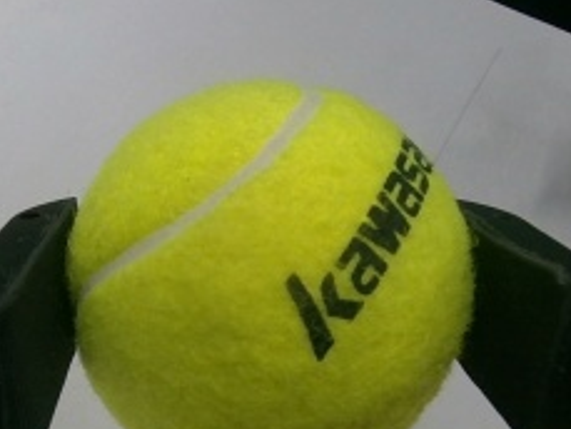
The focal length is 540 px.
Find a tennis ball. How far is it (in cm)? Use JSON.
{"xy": [270, 258], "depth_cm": 7.4}
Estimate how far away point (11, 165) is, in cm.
22.2
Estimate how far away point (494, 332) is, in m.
0.093
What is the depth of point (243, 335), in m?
0.075
